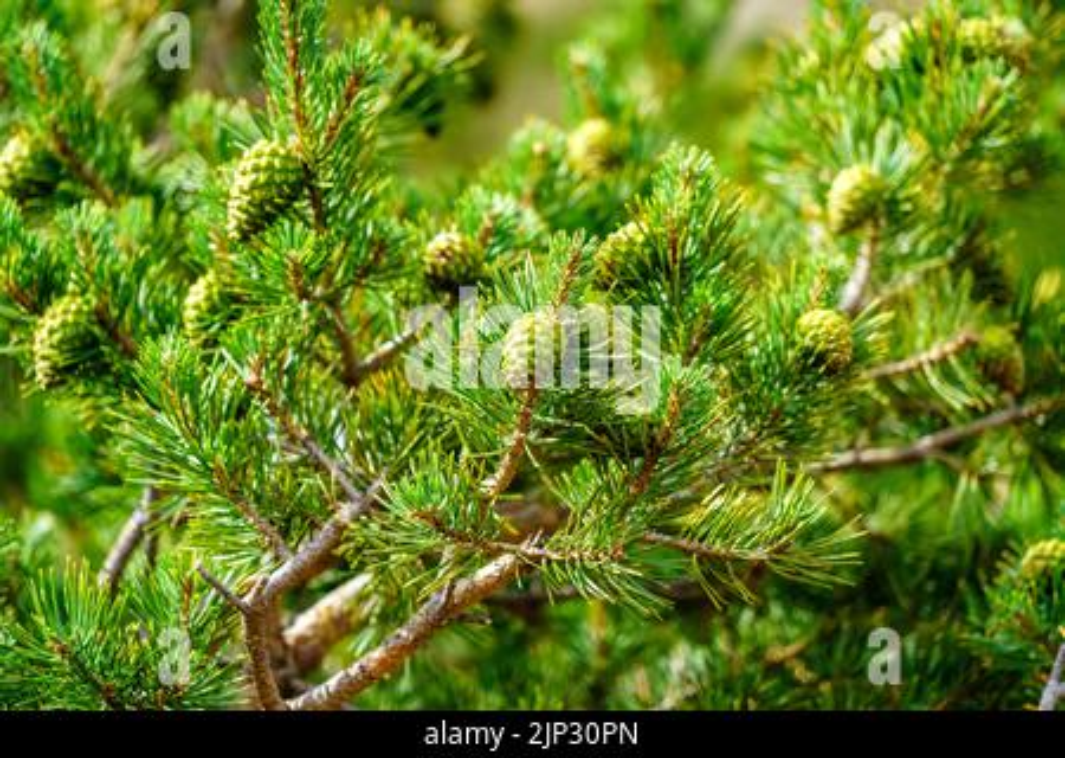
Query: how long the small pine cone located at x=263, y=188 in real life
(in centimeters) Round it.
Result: around 4 cm
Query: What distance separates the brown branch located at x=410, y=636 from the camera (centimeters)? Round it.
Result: around 93 cm
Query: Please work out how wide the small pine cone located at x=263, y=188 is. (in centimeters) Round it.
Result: around 3 cm
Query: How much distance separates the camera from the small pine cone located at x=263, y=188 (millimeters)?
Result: around 918 mm
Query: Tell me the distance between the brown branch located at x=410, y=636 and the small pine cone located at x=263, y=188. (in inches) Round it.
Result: around 8 in
